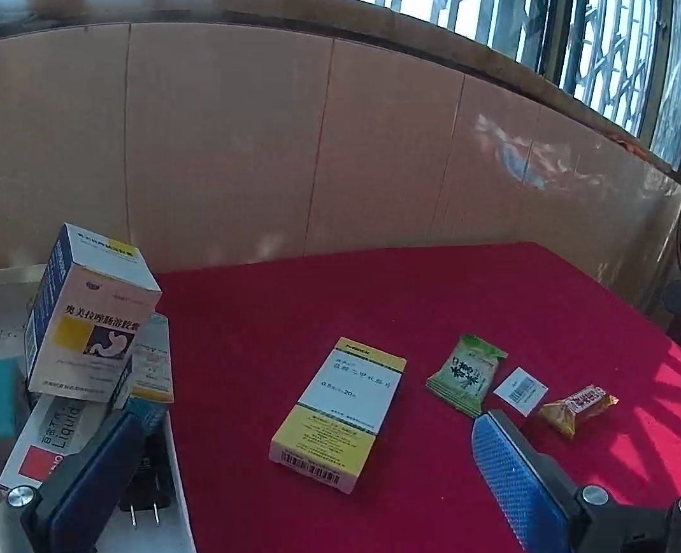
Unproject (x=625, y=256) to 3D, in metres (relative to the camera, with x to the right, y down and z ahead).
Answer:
(1.058, -0.090, 1.170)

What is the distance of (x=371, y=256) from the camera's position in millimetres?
491

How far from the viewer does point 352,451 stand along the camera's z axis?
0.21m

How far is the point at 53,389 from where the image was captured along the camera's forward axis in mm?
158

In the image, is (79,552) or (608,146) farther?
(608,146)

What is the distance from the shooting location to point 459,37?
46.7 cm

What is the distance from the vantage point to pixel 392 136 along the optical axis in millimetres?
440

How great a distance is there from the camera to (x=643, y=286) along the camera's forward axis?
151.9 centimetres

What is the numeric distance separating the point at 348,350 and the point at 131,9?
365mm

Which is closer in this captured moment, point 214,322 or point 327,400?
point 327,400

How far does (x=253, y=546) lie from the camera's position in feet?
0.55

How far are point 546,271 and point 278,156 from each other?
17.13 inches

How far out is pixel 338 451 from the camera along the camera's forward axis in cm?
21.2

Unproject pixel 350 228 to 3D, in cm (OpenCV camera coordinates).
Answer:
(1.3, -5.8, 47.8)

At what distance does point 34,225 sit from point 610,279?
1533mm

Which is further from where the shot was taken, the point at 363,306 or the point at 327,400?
the point at 363,306

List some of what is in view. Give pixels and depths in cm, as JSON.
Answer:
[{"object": "red cloth", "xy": [441, 534], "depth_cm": 19.1}, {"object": "yellow-and-white box", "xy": [337, 415], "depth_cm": 23.6}]

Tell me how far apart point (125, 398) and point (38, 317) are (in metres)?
0.07
